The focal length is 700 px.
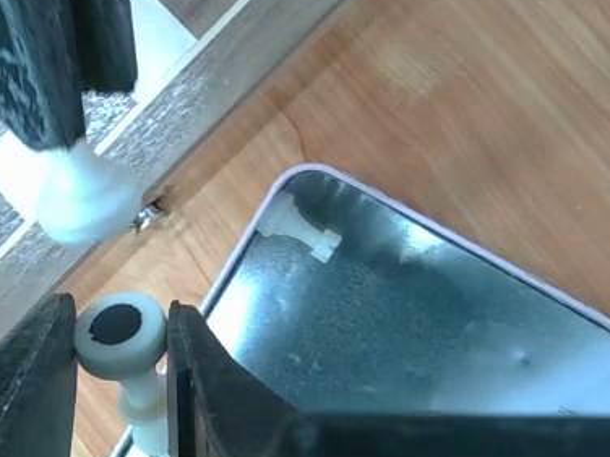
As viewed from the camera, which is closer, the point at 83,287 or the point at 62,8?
the point at 62,8

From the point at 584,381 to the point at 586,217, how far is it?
56 millimetres

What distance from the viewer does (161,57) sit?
24.3 centimetres

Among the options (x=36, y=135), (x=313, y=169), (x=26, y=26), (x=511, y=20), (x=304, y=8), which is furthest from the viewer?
(x=511, y=20)

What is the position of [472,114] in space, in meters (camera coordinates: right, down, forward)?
(0.057, -0.040, 0.265)

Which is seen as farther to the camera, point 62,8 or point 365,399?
point 365,399

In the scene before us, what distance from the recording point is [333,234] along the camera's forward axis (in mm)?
253

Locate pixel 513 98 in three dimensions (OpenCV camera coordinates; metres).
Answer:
(0.070, -0.046, 0.264)

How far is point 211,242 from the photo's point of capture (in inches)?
10.63

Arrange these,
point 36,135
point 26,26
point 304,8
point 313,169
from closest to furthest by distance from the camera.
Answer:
point 26,26 → point 36,135 → point 313,169 → point 304,8

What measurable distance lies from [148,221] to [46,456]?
16.5cm

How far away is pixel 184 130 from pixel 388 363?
11.3cm

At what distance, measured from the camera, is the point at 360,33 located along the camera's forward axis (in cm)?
26.5

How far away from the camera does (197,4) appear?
24.2 cm

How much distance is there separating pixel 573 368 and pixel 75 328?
0.190 m

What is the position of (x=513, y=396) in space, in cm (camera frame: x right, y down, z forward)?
(7.0, 5.9, 26.4)

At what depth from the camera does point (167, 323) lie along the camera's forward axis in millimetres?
134

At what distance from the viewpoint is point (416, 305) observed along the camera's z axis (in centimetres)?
26.5

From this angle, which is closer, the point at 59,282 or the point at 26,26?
the point at 26,26

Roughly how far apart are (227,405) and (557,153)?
0.674 feet

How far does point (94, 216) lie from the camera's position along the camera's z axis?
11.6cm

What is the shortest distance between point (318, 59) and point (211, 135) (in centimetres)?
5.1

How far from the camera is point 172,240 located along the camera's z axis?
0.888 ft
